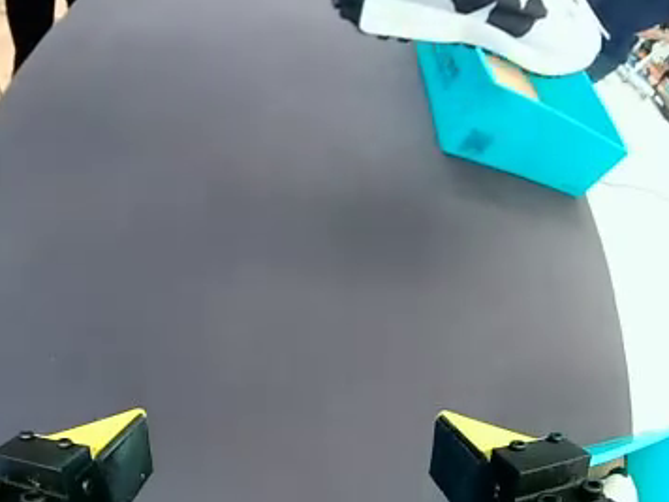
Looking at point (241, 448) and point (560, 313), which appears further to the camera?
point (560, 313)

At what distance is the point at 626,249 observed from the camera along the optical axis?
0.612m

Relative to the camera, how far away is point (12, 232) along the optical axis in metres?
0.316

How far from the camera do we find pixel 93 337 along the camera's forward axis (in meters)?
0.303

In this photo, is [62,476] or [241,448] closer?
[62,476]

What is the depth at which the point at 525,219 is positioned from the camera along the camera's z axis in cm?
53.5

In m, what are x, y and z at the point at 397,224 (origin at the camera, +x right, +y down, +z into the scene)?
(0.073, -0.031, 0.456)

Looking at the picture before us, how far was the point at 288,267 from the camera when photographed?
0.391 metres

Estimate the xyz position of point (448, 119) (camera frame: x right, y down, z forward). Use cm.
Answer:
(16.4, -18.7, 52.8)

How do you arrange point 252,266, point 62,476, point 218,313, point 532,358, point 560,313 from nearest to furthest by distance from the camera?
point 62,476
point 218,313
point 252,266
point 532,358
point 560,313

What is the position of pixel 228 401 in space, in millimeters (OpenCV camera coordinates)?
(-91, 130, 317)

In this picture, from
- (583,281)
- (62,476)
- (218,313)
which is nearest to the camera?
(62,476)

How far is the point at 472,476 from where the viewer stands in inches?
3.24

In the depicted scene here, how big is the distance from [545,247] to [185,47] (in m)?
0.604

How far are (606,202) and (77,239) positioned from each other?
866mm

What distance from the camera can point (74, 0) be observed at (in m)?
0.827

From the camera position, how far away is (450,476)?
0.095m

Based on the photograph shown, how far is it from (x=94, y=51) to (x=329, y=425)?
23.46 inches

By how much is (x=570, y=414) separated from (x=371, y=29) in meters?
0.487

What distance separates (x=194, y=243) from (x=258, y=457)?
8.37 inches

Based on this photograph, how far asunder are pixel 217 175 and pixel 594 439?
590 millimetres

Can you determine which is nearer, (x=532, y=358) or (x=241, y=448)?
(x=241, y=448)

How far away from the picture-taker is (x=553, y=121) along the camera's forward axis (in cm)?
46.2
